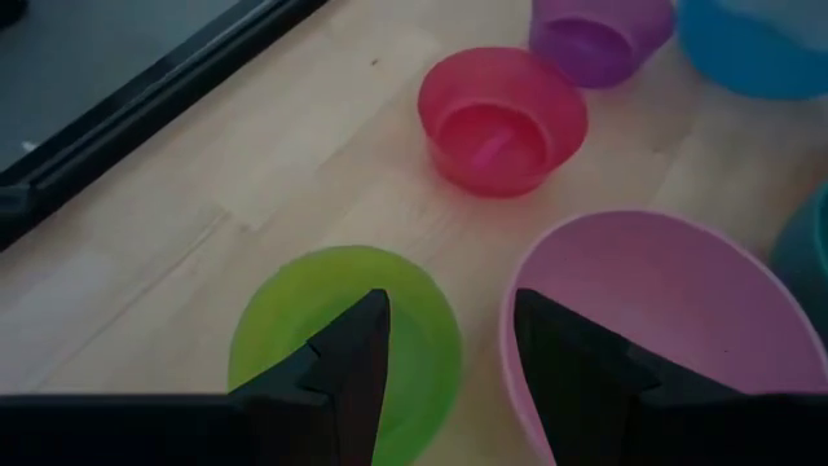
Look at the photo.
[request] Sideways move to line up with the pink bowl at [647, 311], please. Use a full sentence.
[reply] With respect to the gripper tips, the lateral displacement of the pink bowl at [647, 311] is 5.3 in to the right.
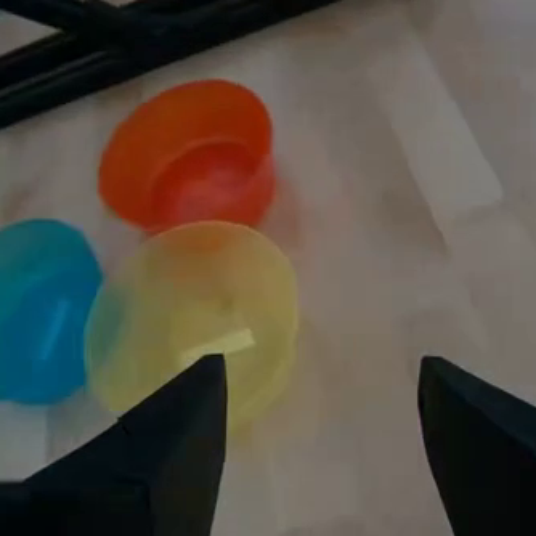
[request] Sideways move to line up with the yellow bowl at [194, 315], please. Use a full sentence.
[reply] With respect to the gripper tips, the lateral displacement of the yellow bowl at [194, 315] is 2.2 in to the left.
